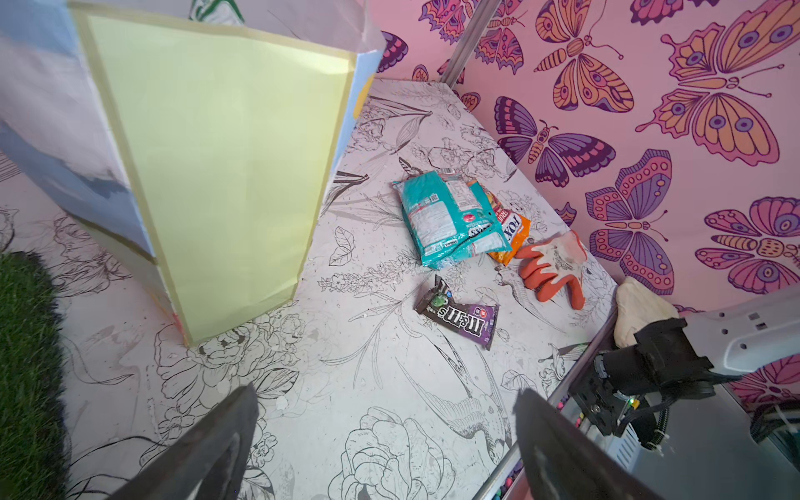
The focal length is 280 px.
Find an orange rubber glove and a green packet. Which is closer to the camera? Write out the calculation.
Orange rubber glove: at (554, 269), depth ≈ 53.7 cm
Green packet: at (448, 214), depth ≈ 44.2 cm
Depths: 44.2 < 53.7
Closer to the camera: green packet
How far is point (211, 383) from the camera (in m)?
0.271
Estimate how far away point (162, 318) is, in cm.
28.2
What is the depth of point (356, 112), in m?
0.184
